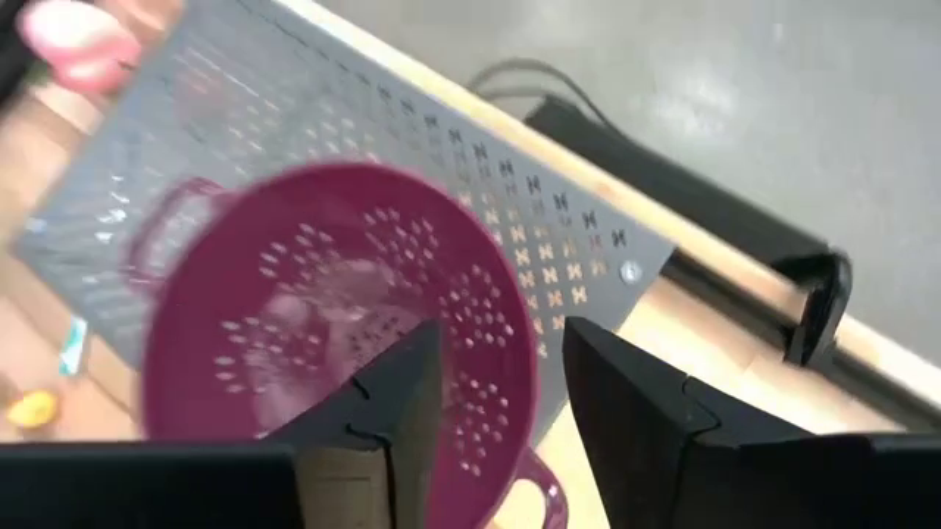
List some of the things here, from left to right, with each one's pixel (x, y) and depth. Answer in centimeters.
1. yellow object: [36, 409]; 40.3 cm
2. teal and white object: [72, 351]; 41.9 cm
3. pink object: [86, 49]; 41.0 cm
4. gray perforated metal sheet: [241, 93]; 27.6 cm
5. pink object: [303, 276]; 22.3 cm

